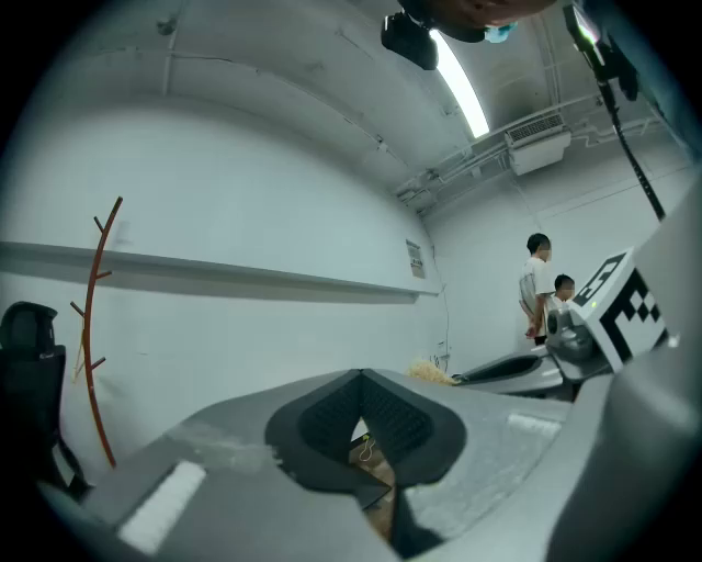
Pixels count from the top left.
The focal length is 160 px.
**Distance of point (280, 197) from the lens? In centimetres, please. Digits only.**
105.4

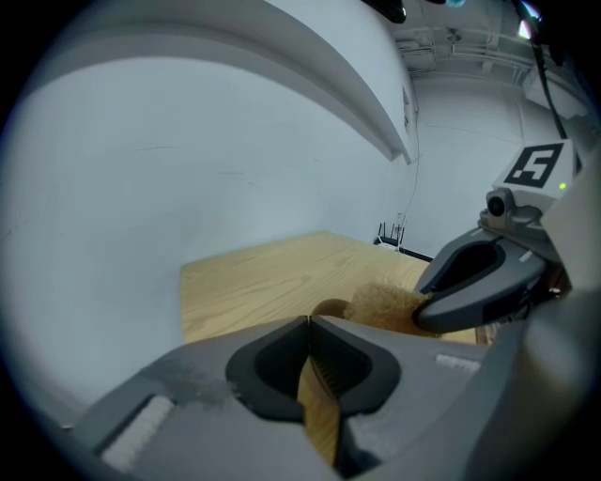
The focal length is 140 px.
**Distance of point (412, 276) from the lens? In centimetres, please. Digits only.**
30.9

